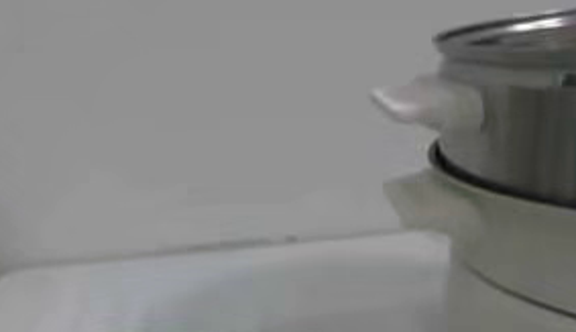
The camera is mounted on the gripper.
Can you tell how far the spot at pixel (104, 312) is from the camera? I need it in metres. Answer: Roughly 0.58m from the viewpoint.
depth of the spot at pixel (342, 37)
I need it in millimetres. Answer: Somewhere near 694mm.
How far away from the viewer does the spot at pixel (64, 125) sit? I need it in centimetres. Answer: 68cm or so.
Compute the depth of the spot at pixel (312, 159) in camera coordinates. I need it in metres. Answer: That's 0.72m.
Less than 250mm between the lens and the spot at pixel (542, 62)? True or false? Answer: false
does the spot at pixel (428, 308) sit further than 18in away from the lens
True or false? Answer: true
